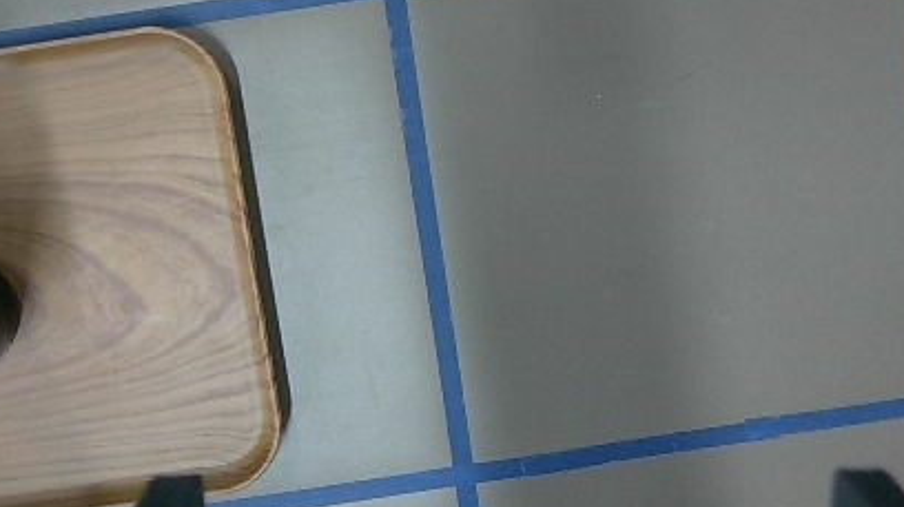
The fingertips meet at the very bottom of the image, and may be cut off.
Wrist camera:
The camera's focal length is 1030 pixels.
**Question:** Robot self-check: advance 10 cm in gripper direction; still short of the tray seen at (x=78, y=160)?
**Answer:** Yes

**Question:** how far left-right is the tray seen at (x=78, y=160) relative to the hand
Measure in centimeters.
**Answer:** 18.0 cm to the left

